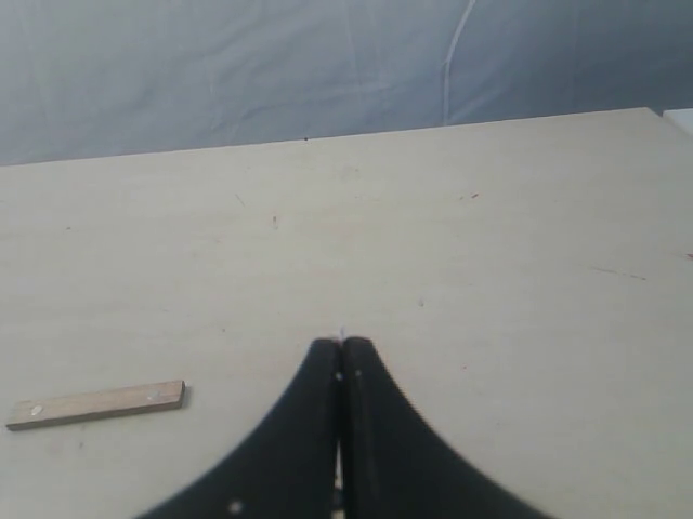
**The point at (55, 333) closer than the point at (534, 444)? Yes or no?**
no

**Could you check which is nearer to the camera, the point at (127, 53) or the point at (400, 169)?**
point at (400, 169)

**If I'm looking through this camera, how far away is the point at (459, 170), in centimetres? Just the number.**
59.2

